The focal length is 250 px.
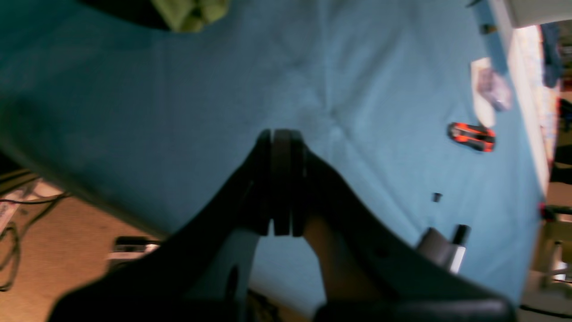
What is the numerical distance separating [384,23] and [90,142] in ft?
1.050

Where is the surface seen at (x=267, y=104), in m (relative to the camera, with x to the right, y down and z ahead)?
(-0.016, -0.047, 0.204)

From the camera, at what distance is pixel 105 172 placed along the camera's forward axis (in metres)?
0.142

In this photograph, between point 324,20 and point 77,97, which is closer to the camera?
point 77,97

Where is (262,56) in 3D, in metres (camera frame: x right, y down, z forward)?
(-0.020, -0.085, 0.200)

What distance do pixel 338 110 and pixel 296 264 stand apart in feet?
0.517

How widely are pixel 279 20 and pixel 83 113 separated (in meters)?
0.159

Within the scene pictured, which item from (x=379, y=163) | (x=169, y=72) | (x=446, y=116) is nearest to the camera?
(x=169, y=72)

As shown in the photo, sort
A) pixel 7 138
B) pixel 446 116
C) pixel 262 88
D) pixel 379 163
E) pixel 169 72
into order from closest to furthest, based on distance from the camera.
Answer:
pixel 7 138
pixel 169 72
pixel 262 88
pixel 379 163
pixel 446 116

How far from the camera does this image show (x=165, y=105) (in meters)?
0.159

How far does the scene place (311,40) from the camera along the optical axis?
0.229m

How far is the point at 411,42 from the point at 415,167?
17.6 centimetres

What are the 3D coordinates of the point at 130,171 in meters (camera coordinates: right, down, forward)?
(-0.095, 0.006, 0.149)

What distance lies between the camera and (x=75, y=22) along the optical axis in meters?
0.131

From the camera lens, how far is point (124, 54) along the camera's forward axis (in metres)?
0.145

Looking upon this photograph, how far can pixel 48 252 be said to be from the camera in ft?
2.170

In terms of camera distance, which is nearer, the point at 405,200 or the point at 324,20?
the point at 324,20

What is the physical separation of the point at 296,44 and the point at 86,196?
0.193m

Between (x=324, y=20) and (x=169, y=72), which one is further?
(x=324, y=20)

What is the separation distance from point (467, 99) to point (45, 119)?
587mm

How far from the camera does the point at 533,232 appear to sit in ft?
2.798

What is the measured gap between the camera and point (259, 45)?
0.648ft

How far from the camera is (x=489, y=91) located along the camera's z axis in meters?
0.508
